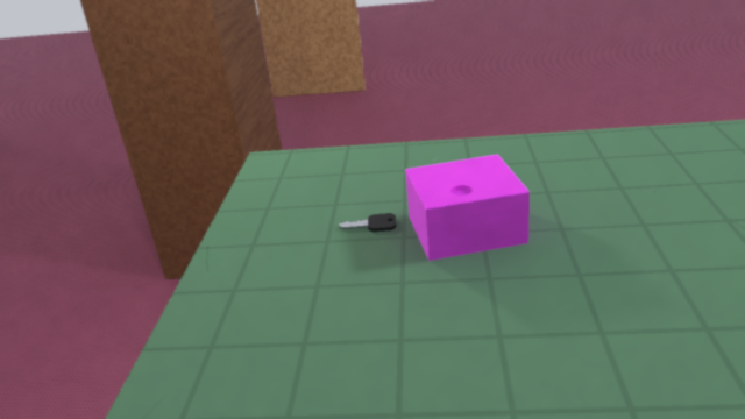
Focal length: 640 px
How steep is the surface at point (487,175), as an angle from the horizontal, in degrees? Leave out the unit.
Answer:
0
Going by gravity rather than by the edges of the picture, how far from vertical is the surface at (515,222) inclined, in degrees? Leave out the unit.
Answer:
0
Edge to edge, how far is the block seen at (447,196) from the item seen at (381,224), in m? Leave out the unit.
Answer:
0.010
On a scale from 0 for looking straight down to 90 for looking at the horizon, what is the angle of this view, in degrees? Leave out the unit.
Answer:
61
